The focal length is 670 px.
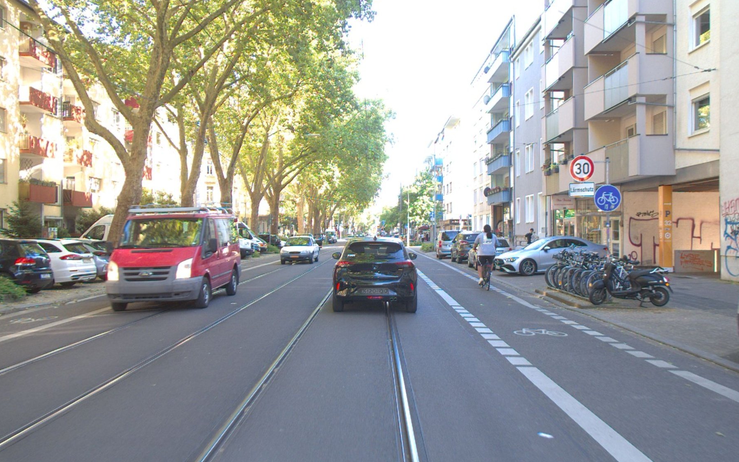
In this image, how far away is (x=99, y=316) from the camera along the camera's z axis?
13.1 metres

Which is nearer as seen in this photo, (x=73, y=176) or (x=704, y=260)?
(x=704, y=260)

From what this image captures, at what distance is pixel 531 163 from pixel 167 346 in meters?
39.6

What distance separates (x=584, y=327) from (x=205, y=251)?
7.84m

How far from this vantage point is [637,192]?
95.5 feet

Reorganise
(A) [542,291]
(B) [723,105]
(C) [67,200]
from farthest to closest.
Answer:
1. (C) [67,200]
2. (B) [723,105]
3. (A) [542,291]

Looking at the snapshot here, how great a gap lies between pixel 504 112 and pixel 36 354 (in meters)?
55.3

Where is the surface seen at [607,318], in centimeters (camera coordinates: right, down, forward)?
(472, 166, 1310)

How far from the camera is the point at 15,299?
52.5 feet

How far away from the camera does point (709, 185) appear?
25716 millimetres

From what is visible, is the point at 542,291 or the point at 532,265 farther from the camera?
the point at 532,265

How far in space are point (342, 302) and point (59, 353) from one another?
5.30 metres

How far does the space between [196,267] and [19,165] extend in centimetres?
3161

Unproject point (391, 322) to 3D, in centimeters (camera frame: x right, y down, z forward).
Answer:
(40, 156, 1192)

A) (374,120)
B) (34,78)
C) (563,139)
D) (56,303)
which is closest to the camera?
(56,303)

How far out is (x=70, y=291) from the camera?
19202 mm

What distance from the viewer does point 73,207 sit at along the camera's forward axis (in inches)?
1914

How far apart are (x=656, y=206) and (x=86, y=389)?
1076 inches

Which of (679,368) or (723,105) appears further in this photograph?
(723,105)

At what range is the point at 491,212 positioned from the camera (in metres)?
61.3

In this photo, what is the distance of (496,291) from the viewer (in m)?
19.5

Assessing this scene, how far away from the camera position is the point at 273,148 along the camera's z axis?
71867 mm

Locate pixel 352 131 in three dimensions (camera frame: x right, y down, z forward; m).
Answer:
(-1.73, -9.69, 68.04)
